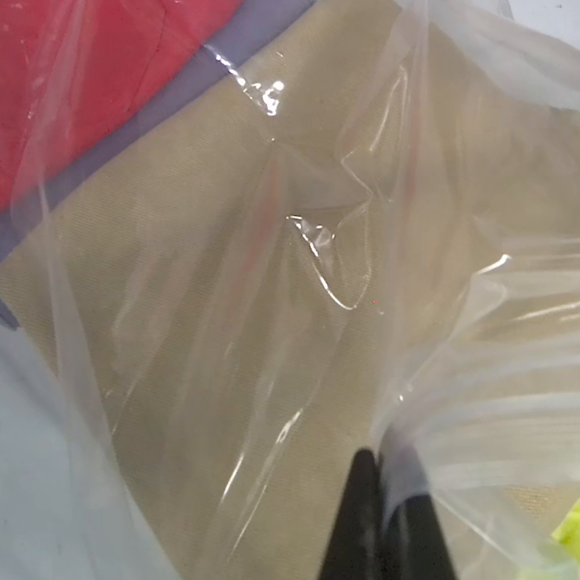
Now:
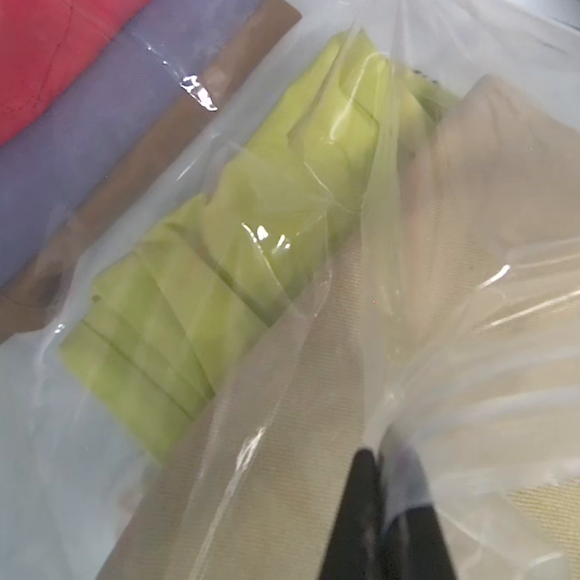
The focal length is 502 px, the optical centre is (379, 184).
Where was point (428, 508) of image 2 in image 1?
on the gripper
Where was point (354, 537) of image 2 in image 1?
on the gripper
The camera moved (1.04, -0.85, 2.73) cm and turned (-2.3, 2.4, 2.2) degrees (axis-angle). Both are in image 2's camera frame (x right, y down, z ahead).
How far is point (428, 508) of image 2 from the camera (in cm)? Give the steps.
In image 1: it moves with the camera, so can't triangulate
Depth by eye ≈ 7.6 cm
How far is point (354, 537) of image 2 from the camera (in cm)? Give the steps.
In image 1: it moves with the camera, so can't triangulate
Depth by eye ≈ 7.1 cm
